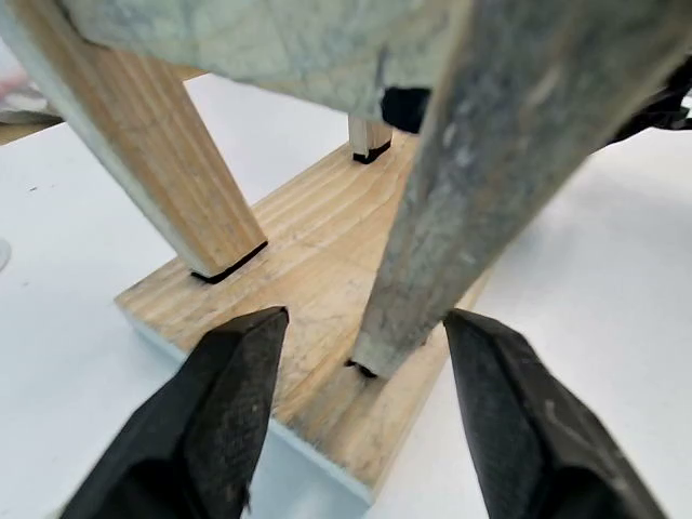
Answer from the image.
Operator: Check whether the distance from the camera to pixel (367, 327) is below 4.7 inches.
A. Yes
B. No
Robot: A. Yes
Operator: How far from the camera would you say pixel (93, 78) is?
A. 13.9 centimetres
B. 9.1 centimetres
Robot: B. 9.1 centimetres
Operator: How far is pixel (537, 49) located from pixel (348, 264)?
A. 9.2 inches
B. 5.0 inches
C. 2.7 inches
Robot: B. 5.0 inches
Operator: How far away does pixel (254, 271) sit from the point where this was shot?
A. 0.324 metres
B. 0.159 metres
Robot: B. 0.159 metres
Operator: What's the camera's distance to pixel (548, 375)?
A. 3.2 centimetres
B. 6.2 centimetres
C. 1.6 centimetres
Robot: B. 6.2 centimetres
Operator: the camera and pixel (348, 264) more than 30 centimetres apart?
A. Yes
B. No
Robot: B. No
